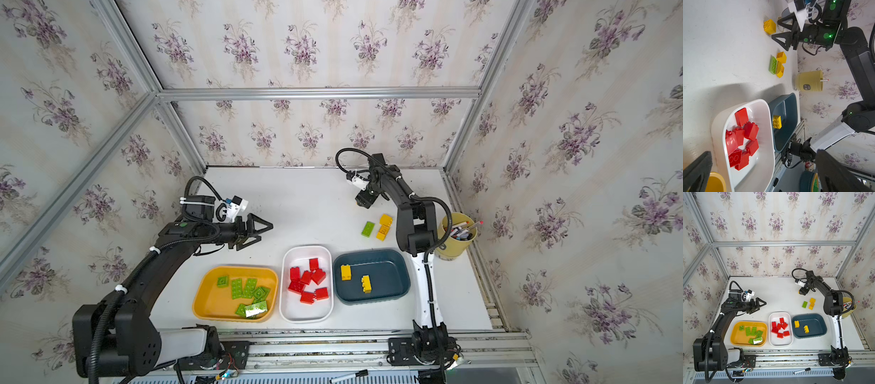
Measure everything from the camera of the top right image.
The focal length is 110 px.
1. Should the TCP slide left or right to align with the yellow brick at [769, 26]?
right
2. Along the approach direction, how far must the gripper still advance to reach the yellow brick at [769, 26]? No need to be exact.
41 cm
